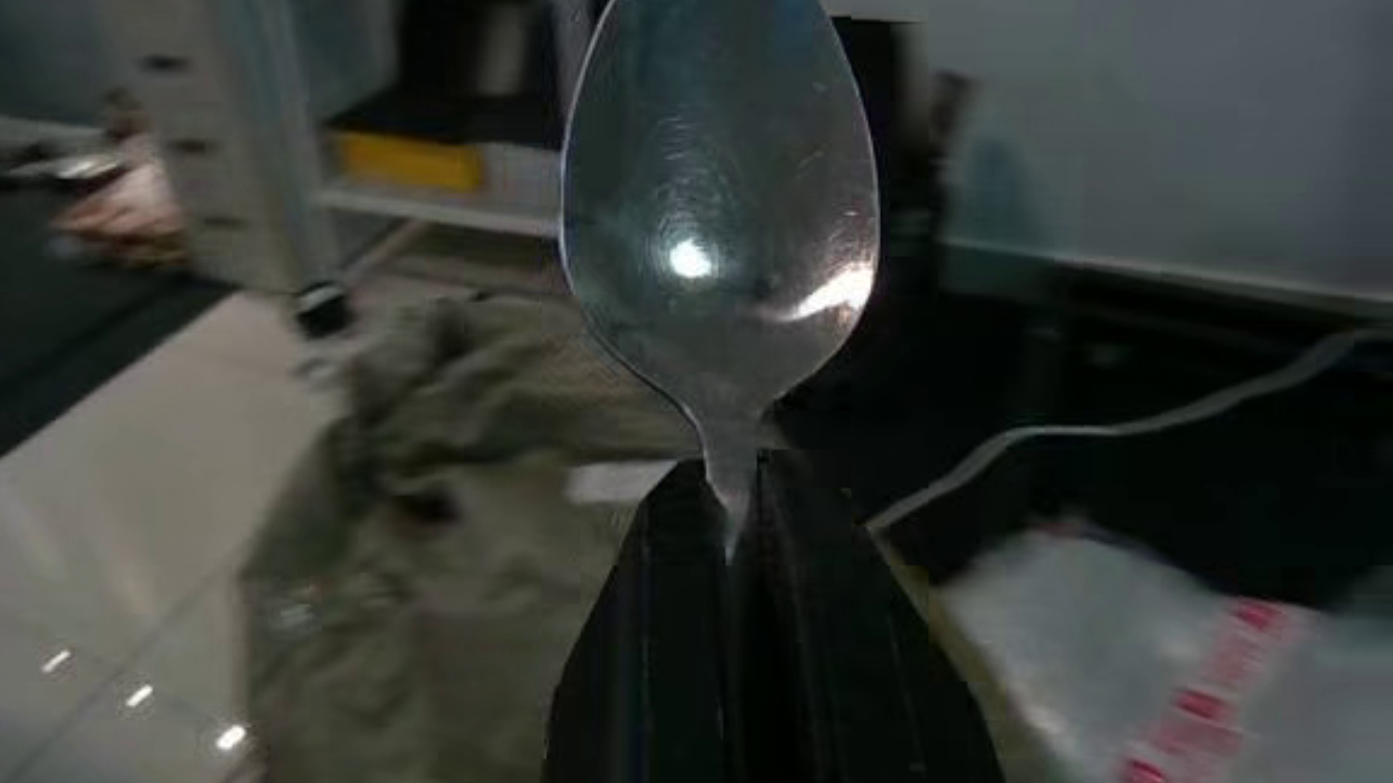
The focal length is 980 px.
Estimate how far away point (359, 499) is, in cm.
68.4
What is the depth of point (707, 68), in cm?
12.5
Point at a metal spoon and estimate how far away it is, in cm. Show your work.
Position in the image: (717, 192)
Edge pixels: (559, 216), (879, 216)
Span in pixels = 879 - 559 = 320 px
Real span: about 4.1 cm
Distance = focal length * real span / span in pixels = 980 * 4.1 / 320 = 12.6 cm
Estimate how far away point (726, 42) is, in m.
0.13
